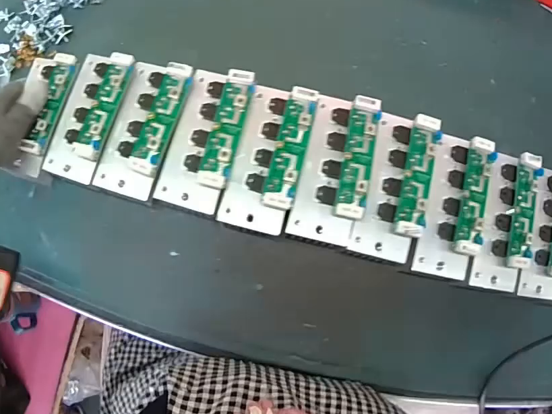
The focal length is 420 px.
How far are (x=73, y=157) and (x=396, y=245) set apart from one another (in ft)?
1.010

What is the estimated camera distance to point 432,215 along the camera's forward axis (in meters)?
0.359

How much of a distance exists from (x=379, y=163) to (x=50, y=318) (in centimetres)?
73.9

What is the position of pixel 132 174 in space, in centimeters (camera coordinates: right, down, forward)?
(-12.9, -2.8, 35.8)

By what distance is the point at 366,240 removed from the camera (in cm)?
35.7

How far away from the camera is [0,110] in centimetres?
31.7

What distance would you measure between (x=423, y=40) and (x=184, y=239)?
0.352m

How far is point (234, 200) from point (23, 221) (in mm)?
241

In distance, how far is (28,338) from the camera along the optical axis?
75.1cm

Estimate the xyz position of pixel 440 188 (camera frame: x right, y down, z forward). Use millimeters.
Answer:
(153, -12, 366)

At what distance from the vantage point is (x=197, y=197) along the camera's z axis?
359mm

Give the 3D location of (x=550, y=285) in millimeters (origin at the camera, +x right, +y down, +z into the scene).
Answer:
(280, 91, 349)

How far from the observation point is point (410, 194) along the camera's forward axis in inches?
13.90

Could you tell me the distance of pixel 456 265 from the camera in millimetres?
356

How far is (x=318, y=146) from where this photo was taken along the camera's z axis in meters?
0.365

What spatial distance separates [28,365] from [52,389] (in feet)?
0.256

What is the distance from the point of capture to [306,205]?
36.1cm

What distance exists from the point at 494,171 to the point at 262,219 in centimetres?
22.9
